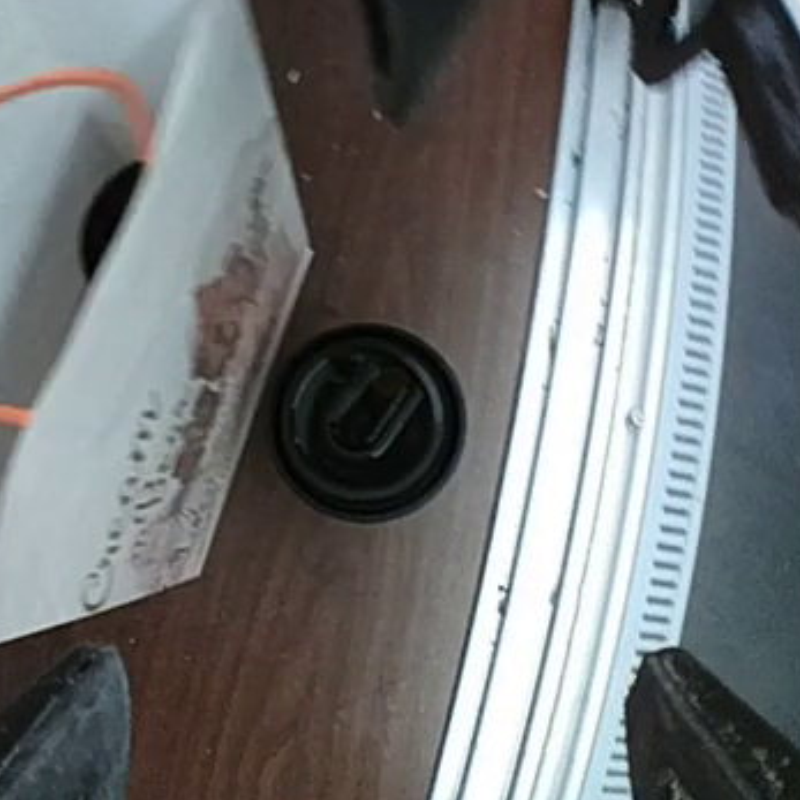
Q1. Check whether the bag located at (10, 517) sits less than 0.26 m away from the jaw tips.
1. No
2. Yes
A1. 2.

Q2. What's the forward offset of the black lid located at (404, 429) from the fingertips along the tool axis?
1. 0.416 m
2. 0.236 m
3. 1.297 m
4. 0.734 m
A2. 2.

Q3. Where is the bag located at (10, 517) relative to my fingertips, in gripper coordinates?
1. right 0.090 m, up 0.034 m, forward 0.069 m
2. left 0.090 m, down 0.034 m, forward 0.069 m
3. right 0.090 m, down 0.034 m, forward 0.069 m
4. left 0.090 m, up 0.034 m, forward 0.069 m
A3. 2.

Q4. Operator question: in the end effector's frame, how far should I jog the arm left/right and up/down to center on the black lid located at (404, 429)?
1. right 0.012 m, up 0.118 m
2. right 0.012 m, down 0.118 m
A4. 2.

